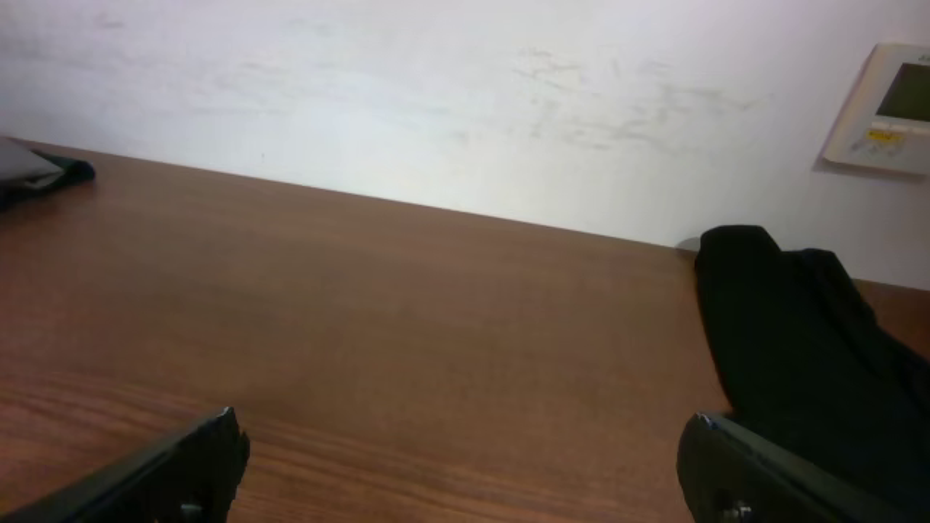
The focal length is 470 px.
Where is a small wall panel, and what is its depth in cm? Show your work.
Pixel: (887, 109)
Edge pixels: (876, 47), (876, 175)
Size in the image = 175 − 47 = 128 px
True size ≈ 14.2 cm
Depth = focal length × true size / size in the image = 470 × 14.2 / 128 = 52.1 cm
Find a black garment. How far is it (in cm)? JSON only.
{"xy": [799, 334], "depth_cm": 43.6}
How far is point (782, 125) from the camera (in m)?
0.53
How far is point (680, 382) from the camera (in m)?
0.38
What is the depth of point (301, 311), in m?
0.40
